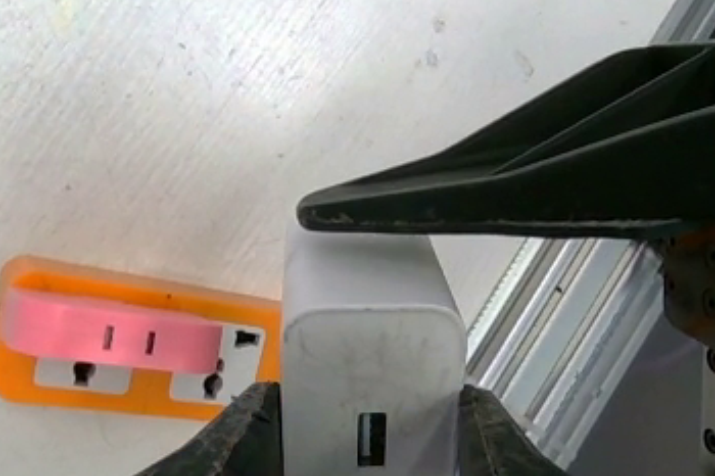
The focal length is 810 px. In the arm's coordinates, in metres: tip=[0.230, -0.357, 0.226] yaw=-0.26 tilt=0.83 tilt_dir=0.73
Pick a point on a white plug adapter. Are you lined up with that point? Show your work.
White plug adapter: at (374, 340)
Spot straight below the gripper: (374, 406)
Error right in the image ≈ -0.005 m
Error up in the image ≈ 0.015 m
Image right, in the arm's axes = (cos(yaw), sin(yaw)) = (cos(-0.26), sin(-0.26)) = (0.966, -0.257)
Image up, in the arm's axes = (-sin(yaw), cos(yaw)) = (0.257, 0.966)
Move = error right · image right + error up · image up = -0.005 · (0.966, -0.257) + 0.015 · (0.257, 0.966) = (-0.001, 0.016) m
New position = tip + move = (0.230, -0.357) + (-0.001, 0.016) = (0.229, -0.341) m
Length of the move = √((-0.001)² + 0.016²) = 0.016 m
Lined up (within 0.02 m)? 0.016 < 0.02, so yes
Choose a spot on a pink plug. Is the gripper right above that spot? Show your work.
Pink plug: at (48, 327)
Spot straight below the gripper: (374, 406)
Error right in the image ≈ -0.042 m
Error up in the image ≈ -0.005 m (as if seen from straight overhead; perspective puts the point's pixel above the landing spot)
Image right, in the arm's axes = (cos(yaw), sin(yaw)) = (cos(-0.26), sin(-0.26)) = (0.966, -0.257)
Image up, in the arm's axes = (-sin(yaw), cos(yaw)) = (0.257, 0.966)
Move = error right · image right + error up · image up = -0.042 · (0.966, -0.257) + (-0.005) · (0.257, 0.966) = (-0.042, 0.006) m
New position = tip + move = (0.230, -0.357) + (-0.042, 0.006) = (0.188, -0.351) m
Length of the move = √((-0.042)² + 0.006²) = 0.042 m
Lined up (within 0.02 m)? 0.042 ≥ 0.02, so no
